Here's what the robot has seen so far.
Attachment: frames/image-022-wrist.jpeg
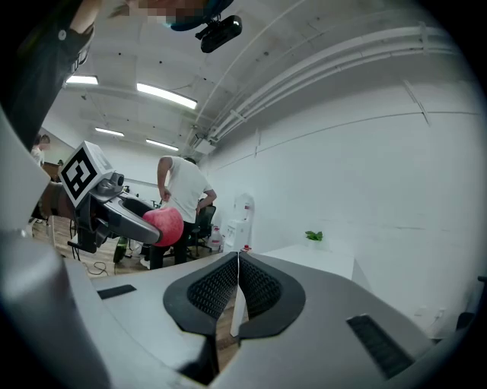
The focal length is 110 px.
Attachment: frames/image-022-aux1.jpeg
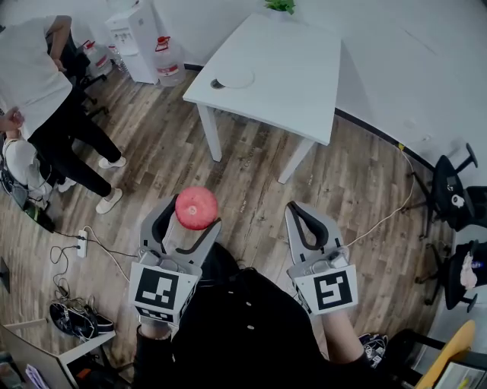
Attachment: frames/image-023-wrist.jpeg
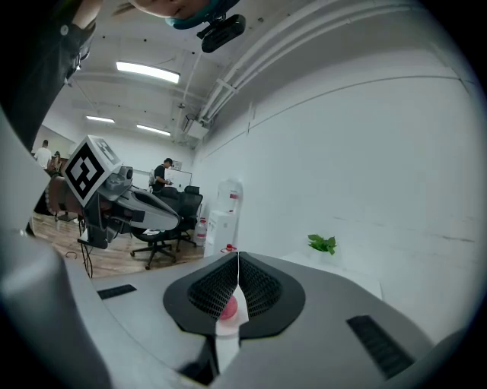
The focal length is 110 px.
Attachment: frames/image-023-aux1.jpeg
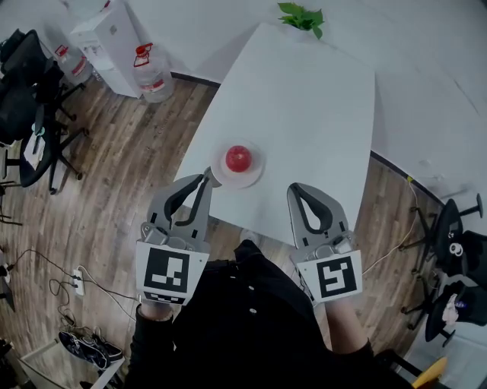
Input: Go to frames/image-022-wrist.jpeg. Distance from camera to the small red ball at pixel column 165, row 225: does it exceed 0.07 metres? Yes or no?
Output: yes
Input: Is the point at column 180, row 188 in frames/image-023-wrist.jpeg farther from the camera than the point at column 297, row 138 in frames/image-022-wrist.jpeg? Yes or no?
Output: yes
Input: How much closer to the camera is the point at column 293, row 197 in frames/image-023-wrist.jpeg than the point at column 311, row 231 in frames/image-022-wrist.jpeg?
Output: 0.2 metres
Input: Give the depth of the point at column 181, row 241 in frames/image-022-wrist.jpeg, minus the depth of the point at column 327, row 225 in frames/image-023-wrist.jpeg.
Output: 0.4 metres
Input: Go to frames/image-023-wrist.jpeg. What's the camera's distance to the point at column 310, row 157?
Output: 0.8 metres
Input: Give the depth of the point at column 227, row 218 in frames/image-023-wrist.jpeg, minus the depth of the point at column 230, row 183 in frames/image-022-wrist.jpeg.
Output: -1.2 metres
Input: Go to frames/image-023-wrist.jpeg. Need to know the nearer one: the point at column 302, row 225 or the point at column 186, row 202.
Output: the point at column 302, row 225
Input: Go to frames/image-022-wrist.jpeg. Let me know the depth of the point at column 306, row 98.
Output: 1.3 metres
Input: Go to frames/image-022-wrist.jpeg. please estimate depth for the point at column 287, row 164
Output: 1.5 metres
